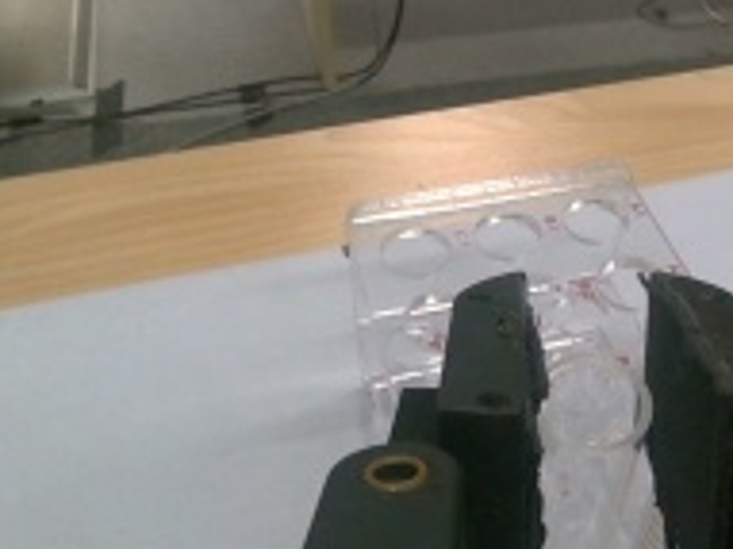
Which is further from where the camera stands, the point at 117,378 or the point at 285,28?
the point at 285,28

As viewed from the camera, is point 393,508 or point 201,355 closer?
point 393,508

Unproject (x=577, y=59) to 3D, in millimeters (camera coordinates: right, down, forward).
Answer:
(424, -427, 1645)

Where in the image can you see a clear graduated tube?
(592, 508)

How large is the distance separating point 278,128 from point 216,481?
1.323m

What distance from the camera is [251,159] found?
0.389 meters

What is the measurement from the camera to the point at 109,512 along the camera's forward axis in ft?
0.800

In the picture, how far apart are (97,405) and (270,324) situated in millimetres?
59

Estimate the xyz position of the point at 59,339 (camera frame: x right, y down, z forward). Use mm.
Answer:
(-99, 22, 293)

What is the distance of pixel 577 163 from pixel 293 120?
1.215 metres

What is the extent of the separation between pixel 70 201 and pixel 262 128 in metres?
1.176

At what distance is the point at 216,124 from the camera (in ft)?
5.062

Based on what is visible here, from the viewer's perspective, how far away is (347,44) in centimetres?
170.8

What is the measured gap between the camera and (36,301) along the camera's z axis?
33.5cm

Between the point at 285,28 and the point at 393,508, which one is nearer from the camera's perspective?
the point at 393,508

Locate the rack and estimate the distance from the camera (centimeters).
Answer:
[496,236], 21.4 centimeters

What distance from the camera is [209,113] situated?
156.9 centimetres

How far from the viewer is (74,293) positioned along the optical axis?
1.005 ft

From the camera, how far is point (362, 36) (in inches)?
67.95
